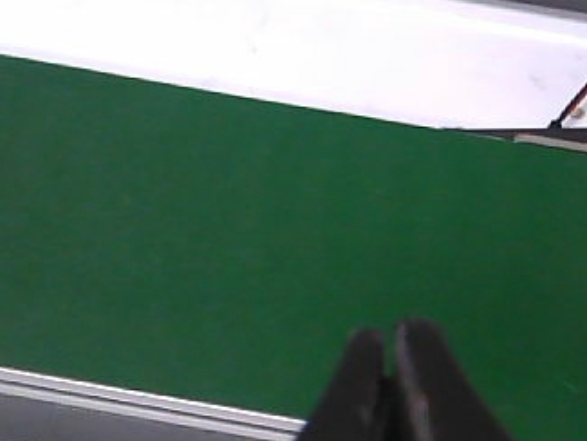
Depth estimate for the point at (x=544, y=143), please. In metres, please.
0.396m.

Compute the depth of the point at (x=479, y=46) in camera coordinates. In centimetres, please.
53.2cm.

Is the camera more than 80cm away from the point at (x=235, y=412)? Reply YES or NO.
NO.

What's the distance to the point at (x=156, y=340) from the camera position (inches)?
13.3in.

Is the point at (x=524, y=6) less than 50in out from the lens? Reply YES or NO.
YES.

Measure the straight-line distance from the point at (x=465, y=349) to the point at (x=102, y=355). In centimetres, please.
13.3cm.

